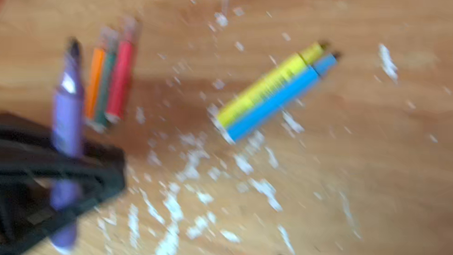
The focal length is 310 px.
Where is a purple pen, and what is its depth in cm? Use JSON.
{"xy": [69, 91], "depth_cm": 15.7}
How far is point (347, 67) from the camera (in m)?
0.269
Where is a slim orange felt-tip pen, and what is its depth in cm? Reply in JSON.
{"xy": [105, 30], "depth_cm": 43.9}
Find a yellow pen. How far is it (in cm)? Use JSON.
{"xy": [301, 59], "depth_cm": 27.8}
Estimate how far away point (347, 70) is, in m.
0.268
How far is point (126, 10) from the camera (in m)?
0.446
